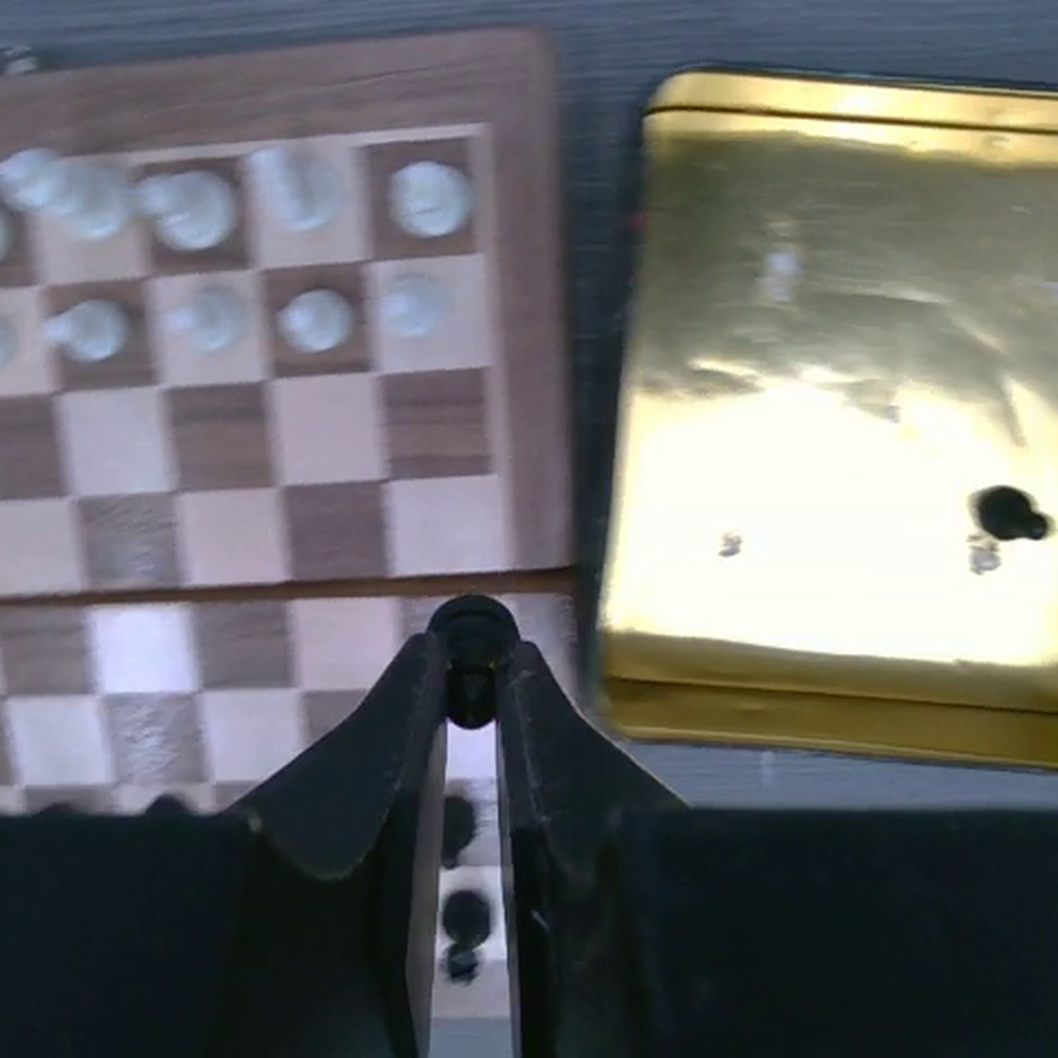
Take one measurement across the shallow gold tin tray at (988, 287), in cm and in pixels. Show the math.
Actual size ≈ 17.5 cm
Opposite edges: (965, 759), (1021, 94)
Size in pixels = √((1021 - 965)² + (759 - 94)²) = 667 px
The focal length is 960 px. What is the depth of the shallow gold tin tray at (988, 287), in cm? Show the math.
Distance = focal length · actual size / size in pixels = 960 · 17.5 / 667 = 25.2 cm
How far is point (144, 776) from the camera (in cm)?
29.3
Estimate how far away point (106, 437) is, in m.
0.27
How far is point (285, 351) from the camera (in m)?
0.26
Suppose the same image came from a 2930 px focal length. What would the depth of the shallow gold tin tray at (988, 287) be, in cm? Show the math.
Distance = focal length · actual size / size in pixels = 2930 · 17.5 / 667 = 76.9 cm
